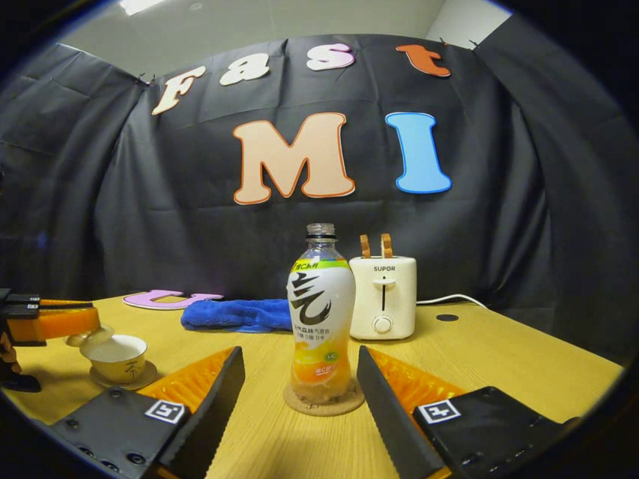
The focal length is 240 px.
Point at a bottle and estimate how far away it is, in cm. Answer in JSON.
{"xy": [320, 287], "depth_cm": 20.2}
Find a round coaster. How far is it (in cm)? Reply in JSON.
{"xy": [350, 401], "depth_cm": 22.1}
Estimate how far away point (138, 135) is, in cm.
86.5
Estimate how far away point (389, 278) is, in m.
0.428
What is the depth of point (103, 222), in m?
0.822
